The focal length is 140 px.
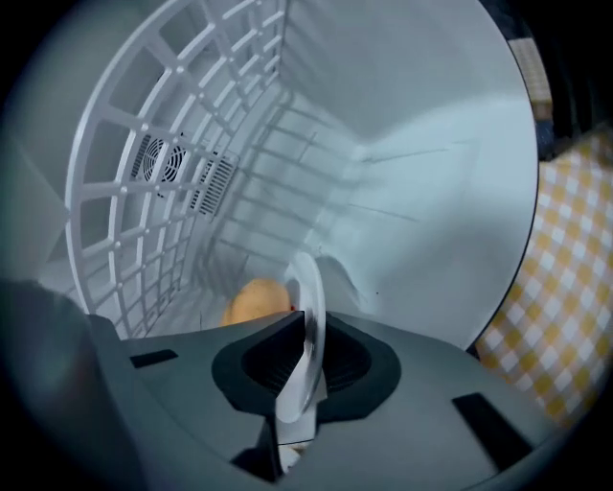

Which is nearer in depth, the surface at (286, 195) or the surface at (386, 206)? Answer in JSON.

{"estimate": "surface at (386, 206)"}

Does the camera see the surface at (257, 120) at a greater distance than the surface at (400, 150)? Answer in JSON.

{"estimate": true}

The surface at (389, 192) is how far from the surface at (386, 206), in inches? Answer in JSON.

{"estimate_in": 0.6}

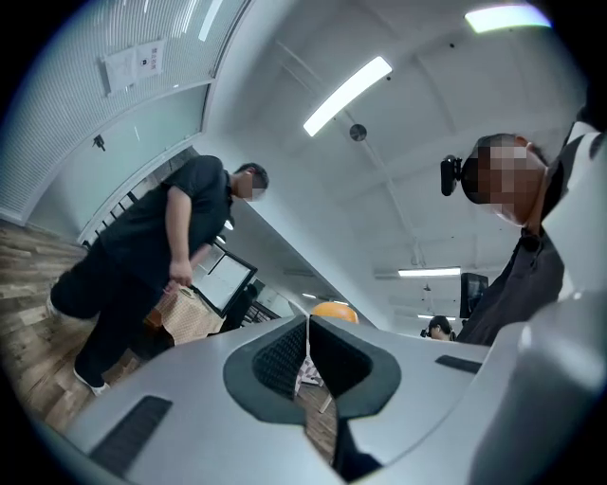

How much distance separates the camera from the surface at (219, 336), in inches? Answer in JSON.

{"estimate_in": 2.7}

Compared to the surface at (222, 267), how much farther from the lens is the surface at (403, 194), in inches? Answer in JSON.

{"estimate_in": 47.6}

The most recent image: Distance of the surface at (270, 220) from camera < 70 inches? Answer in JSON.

{"estimate": false}

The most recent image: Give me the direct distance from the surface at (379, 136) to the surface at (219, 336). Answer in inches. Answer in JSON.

{"estimate_in": 113.8}

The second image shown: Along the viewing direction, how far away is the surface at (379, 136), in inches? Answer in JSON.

{"estimate_in": 74.5}

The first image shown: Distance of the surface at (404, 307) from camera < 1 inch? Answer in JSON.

{"estimate": false}

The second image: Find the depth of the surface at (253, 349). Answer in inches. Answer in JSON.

{"estimate_in": 2.4}

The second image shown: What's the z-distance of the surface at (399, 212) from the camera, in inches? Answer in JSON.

{"estimate_in": 102.6}

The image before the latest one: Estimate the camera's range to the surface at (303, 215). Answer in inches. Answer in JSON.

{"estimate_in": 8.3}

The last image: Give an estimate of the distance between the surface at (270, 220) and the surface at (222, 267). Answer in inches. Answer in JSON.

{"estimate_in": 58.2}

